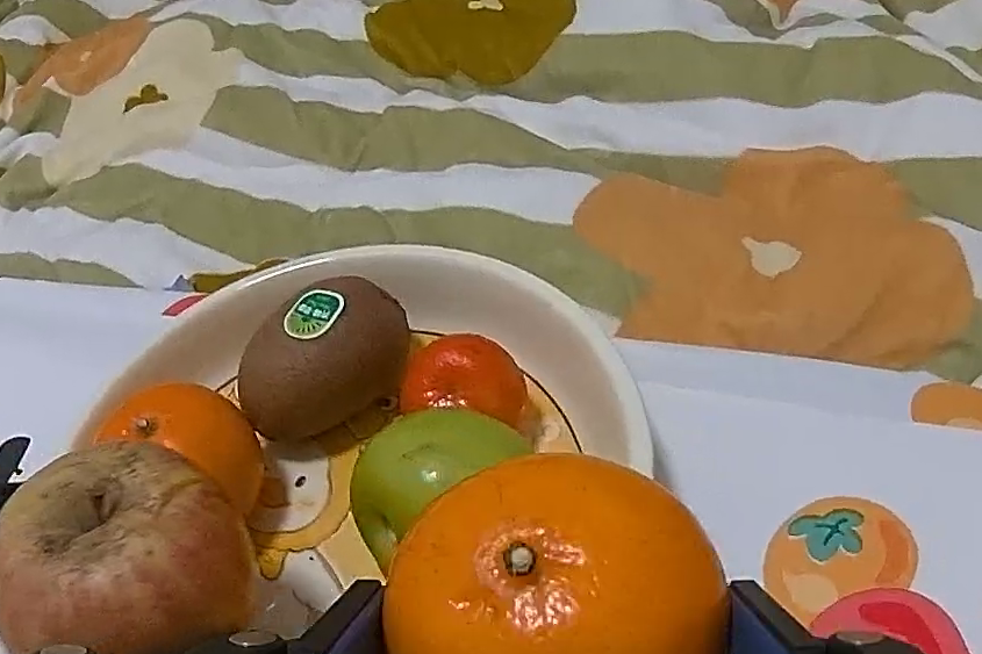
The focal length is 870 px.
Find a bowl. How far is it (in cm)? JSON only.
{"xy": [583, 393], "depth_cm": 26.7}
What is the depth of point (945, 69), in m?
0.628
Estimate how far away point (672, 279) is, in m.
0.567
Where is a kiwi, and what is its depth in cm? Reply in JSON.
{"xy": [325, 356], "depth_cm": 26.7}
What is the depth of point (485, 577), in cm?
11.7
